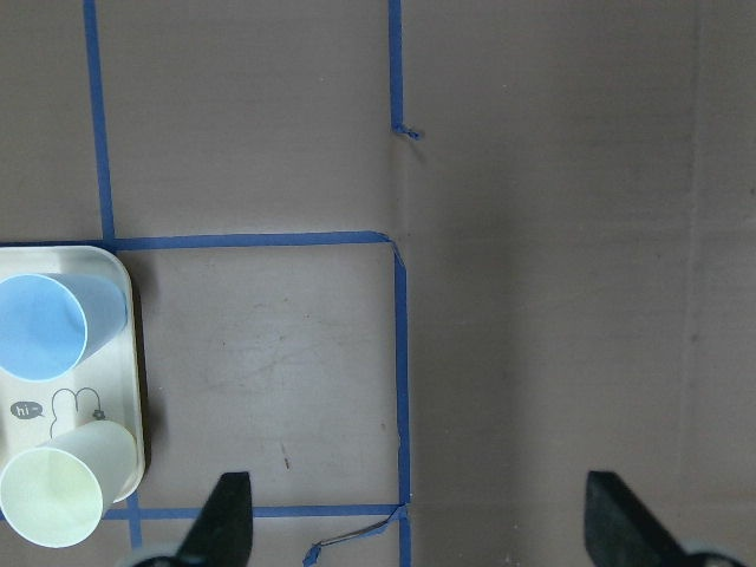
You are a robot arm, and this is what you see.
Query: From the camera's view, which side of the white cup at (59,487), left or right, is farther from the gripper?
Result: left
Query: If the light blue cup at (59,318) slid a bit leftward in the camera's view, would the room between it and the gripper become smaller or larger?
Result: larger
